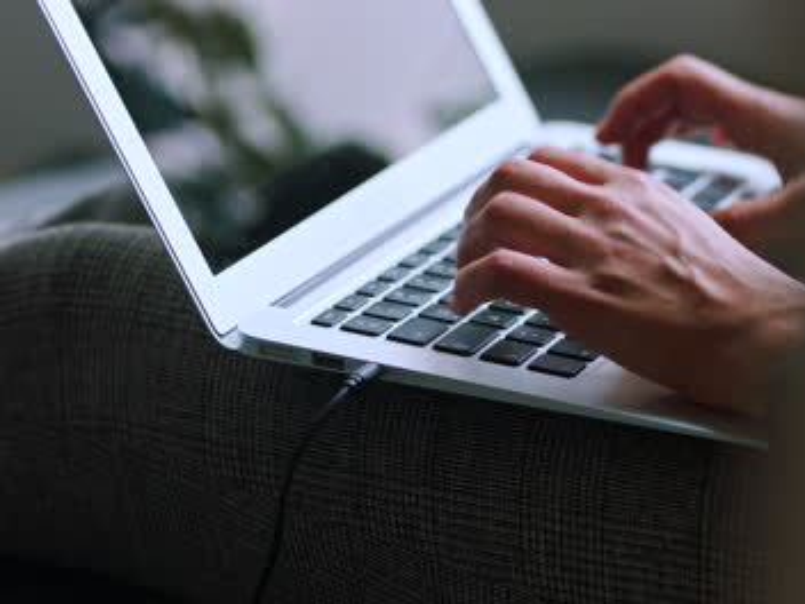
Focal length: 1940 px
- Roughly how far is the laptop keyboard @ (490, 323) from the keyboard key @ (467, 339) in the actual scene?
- 2.2 cm.
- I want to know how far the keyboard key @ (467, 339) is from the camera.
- 79.2 cm.
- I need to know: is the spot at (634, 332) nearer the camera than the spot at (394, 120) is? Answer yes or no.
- Yes.
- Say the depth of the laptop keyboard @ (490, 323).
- 81.1 cm.
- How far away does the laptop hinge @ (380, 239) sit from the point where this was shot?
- 91.7 cm.
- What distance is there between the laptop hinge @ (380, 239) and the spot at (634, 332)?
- 21.3 cm.
